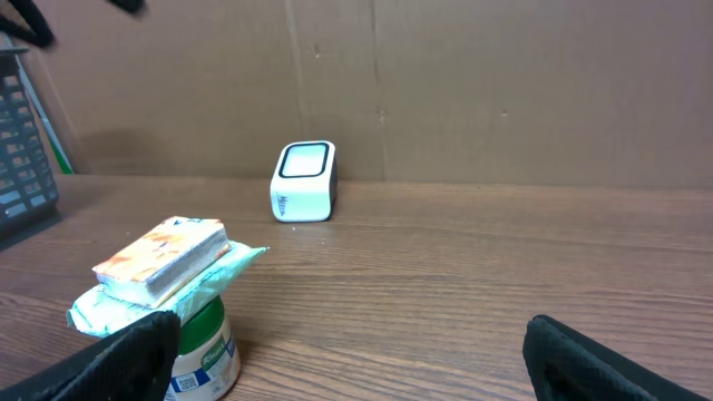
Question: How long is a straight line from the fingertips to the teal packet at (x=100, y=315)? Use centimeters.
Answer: 21.5 centimeters

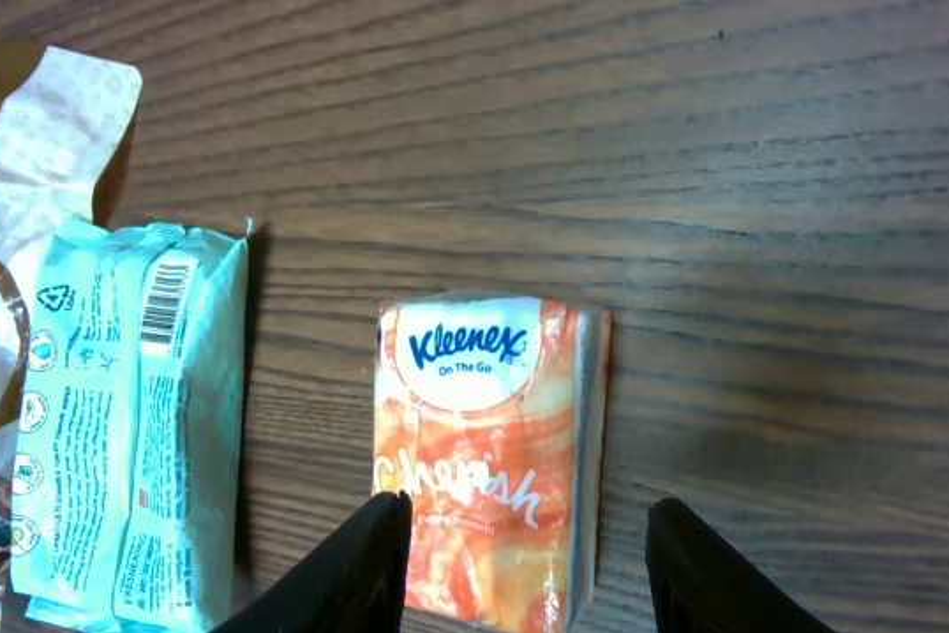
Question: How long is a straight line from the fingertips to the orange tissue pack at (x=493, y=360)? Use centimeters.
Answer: 3.4 centimeters

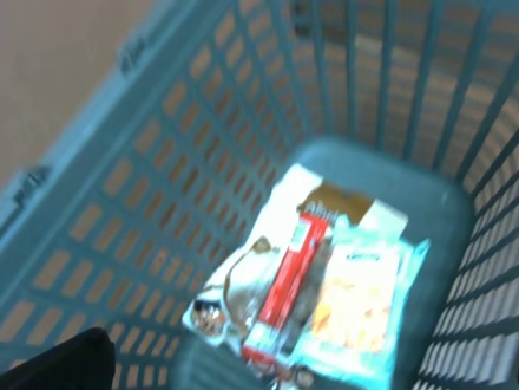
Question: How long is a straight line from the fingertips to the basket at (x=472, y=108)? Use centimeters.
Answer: 31.1 centimeters

